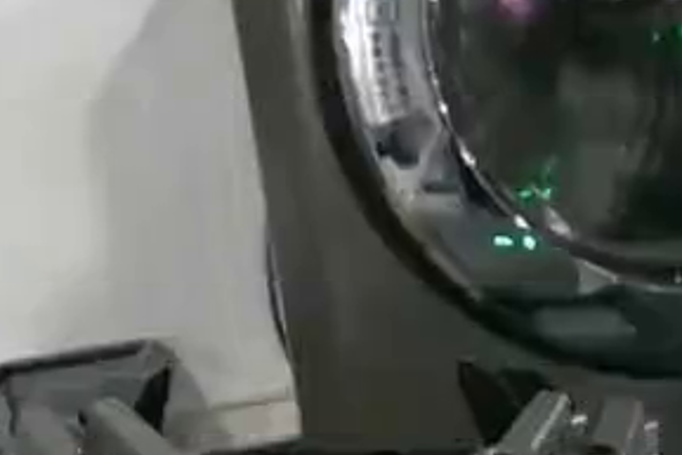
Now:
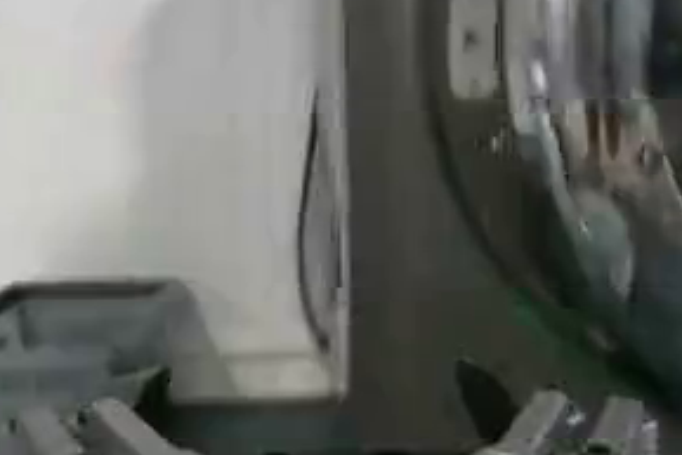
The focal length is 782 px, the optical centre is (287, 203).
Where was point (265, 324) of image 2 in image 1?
[251, 371]
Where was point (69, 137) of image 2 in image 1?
[36, 215]
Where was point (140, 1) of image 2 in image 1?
[88, 77]
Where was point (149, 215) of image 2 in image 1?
[122, 280]
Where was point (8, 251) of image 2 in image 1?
out of view
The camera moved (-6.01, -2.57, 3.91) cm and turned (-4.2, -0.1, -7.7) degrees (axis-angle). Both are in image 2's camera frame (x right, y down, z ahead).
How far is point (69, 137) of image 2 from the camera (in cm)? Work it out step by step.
Match in image 1: (36, 215)
Lens distortion: small
With the camera's turn undone = (36, 215) rotated by (4.2, 0.1, 7.7) degrees = (41, 124)
Disparity in x = 41 - 69 = -28 px
Pixels from centre = 41 - 287 = -246 px
Depth = (focal length * move right - pixels from centre * move ahead) / disparity = (782 * (-6.01) - (-246) * 3.91) / (-28) = (-4699.82 - (-961.86)) / (-28) = -3737.96 / (-28) = 133.5 cm
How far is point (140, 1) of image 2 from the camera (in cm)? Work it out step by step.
Match in image 1: (88, 77)
Lens distortion: small
With the camera's turn undone = (88, 77) rotated by (4.2, 0.1, 7.7) degrees = (109, -8)
Disparity in x = 109 - 140 = -31 px
Pixels from centre = 109 - 287 = -178 px
Depth = (focal length * move right - pixels from centre * move ahead) / disparity = (782 * (-6.01) - (-178) * 3.91) / (-31) = (-4699.82 - (-695.98)) / (-31) = -4003.84 / (-31) = 129.2 cm
